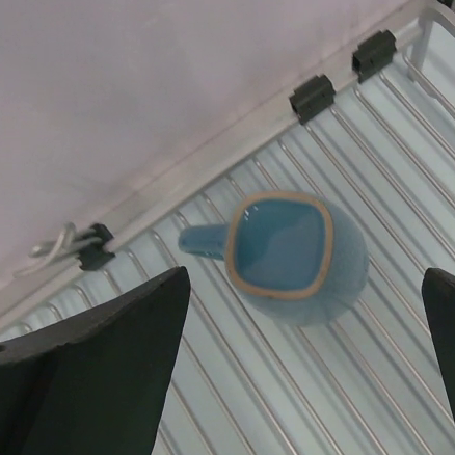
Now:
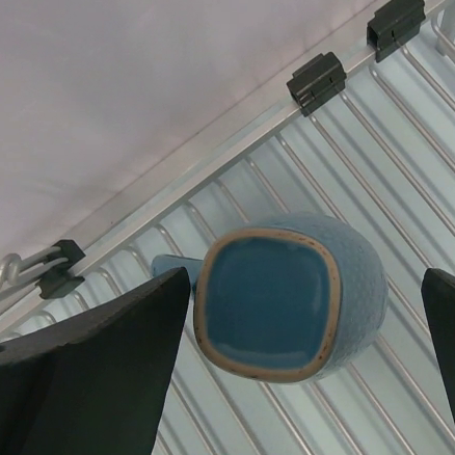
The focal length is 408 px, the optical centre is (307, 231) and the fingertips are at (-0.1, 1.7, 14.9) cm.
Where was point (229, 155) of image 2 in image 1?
[239, 154]
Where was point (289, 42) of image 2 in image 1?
[287, 68]
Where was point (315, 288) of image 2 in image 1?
[317, 233]
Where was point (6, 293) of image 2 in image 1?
[59, 259]
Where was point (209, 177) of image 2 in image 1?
[222, 172]
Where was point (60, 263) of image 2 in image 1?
[96, 241]
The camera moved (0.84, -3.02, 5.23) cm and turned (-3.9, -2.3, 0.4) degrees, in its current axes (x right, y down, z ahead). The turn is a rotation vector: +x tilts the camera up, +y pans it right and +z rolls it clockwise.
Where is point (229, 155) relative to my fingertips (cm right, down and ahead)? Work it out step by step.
Same point in image 1: (239, 154)
Lens distortion: small
With the camera's turn undone = (239, 154) rotated by (3.9, 2.3, -0.4) degrees = (254, 126)
Disparity in y = 126 - 155 = -29 px
Pixels from centre = 126 - 231 = -105 px
Depth = (focal length * move down - pixels from centre * move ahead) / disparity = (408 * (-3.02) - (-105) * 5.23) / (-29) = (-1232.16 - (-549.15)) / (-29) = -683.01 / (-29) = 23.6 cm
Right of the camera = (x - centre x) * depth / focal length = (229 - 307) * 23.6 / 408 = -4.5 cm
Down from the camera = (y - centre y) * depth / focal length = (155 - 231) * 23.6 / 408 = -4.4 cm
Offset = (right, down, depth) - fingertips = (-4.5, -4.4, 23.6) - (-0.1, 1.7, 14.9) = (-4.4, -6.1, 8.7) cm
Is that point where the fingertips would close? no
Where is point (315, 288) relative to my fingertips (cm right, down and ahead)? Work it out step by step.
Same point in image 1: (317, 233)
Lens distortion: small
With the camera's turn undone = (317, 233) rotated by (3.9, 2.3, -0.4) degrees = (333, 205)
Disparity in y = 205 - 288 = -83 px
Pixels from centre = 205 - 231 = -26 px
Depth = (focal length * move down - pixels from centre * move ahead) / disparity = (408 * (-3.02) - (-26) * 5.23) / (-83) = (-1232.16 - (-135.98)) / (-83) = -1096.18 / (-83) = 13.2 cm
Right of the camera = (x - centre x) * depth / focal length = (315 - 307) * 13.2 / 408 = 0.3 cm
Down from the camera = (y - centre y) * depth / focal length = (288 - 231) * 13.2 / 408 = 1.8 cm
Offset = (right, down, depth) - fingertips = (0.3, 1.8, 13.2) - (-0.1, 1.7, 14.9) = (0.4, 0.1, -1.7) cm
Is that point where the fingertips would close? maybe
